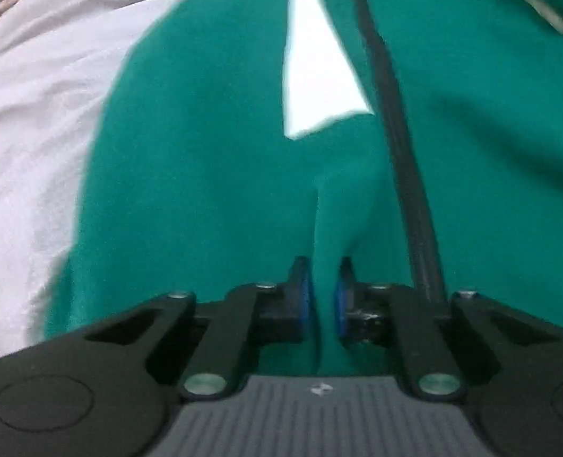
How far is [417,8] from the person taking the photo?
0.933 ft

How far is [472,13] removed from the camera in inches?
10.53

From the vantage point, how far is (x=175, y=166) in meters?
0.211

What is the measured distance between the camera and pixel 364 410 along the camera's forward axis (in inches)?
2.40

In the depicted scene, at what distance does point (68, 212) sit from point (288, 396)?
0.228m

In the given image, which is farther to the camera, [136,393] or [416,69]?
[416,69]

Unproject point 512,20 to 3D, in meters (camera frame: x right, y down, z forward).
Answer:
(0.187, -0.166, 0.251)

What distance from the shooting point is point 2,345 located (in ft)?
0.611

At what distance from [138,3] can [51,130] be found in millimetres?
251

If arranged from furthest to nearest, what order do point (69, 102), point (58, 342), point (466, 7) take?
point (69, 102)
point (466, 7)
point (58, 342)

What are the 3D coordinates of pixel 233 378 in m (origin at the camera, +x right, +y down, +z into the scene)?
(-0.009, 0.028, 0.070)

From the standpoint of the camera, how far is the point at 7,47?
1.495 ft

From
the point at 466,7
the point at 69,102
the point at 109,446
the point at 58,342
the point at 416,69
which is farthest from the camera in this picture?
the point at 69,102

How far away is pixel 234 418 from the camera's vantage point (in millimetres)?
61

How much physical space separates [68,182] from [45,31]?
366mm

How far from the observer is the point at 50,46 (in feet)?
1.352

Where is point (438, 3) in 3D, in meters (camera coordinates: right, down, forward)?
(0.134, -0.193, 0.285)

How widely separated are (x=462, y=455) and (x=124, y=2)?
0.585 metres

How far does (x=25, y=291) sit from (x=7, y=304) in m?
0.019

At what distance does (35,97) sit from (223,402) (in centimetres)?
39.9

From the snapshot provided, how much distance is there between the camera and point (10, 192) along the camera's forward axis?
265mm

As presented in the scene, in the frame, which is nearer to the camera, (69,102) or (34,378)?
(34,378)

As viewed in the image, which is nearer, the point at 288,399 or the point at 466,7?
the point at 288,399
